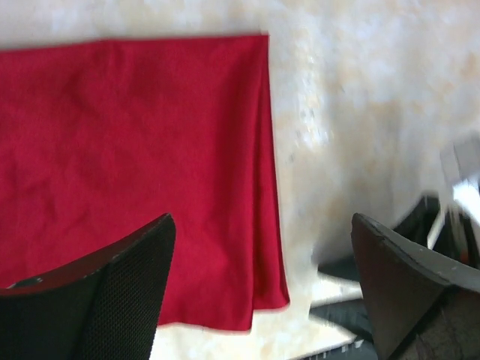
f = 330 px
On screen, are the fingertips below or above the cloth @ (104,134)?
In the picture, the fingertips are below the cloth @ (104,134).
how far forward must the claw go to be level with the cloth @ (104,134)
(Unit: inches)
That'd be 3.2 in.
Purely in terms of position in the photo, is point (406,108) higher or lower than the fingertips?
In the photo, point (406,108) appears higher than the fingertips.
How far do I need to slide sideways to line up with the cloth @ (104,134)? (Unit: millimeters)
For the cloth @ (104,134): 106 mm left.
